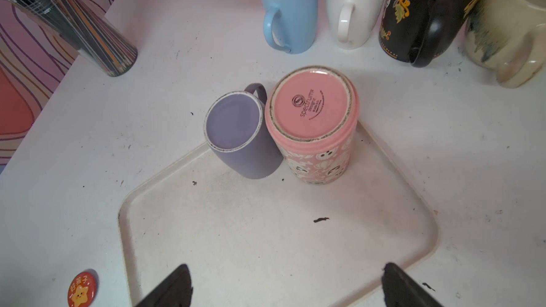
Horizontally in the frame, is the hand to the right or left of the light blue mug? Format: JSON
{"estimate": "left"}
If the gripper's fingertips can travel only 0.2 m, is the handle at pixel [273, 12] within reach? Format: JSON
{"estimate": false}
